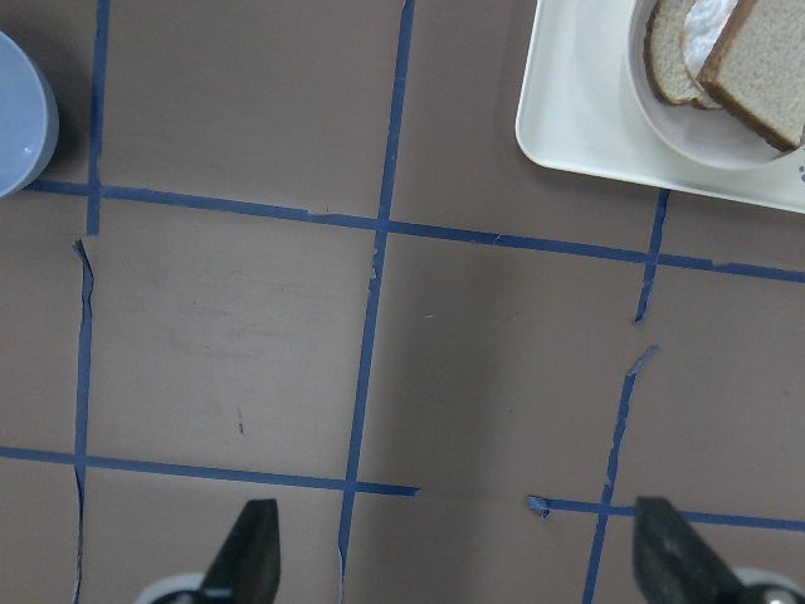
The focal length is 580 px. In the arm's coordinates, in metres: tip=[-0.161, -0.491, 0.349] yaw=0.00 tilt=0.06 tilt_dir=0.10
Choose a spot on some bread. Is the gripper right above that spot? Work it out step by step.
Bread: pixel (752, 72)
Spot straight below the gripper: (398, 327)
Error right in the image ≈ 0.274 m
Error up in the image ≈ 0.197 m
Image right, in the arm's axes = (cos(yaw), sin(yaw)) = (cos(0.00), sin(0.00)) = (1.000, 0.000)
Image up, in the arm's axes = (-sin(yaw), cos(yaw)) = (0.000, 1.000)
Move = error right · image right + error up · image up = 0.274 · (1.000, 0.000) + 0.197 · (0.000, 1.000) = (0.274, 0.197) m
Target = tip + move = (-0.161, -0.491) + (0.274, 0.197) = (0.113, -0.294) m
Length of the move = √(0.274² + 0.197²) = 0.337 m
Lined up (within 0.02 m)? 0.337 ≥ 0.02, so no
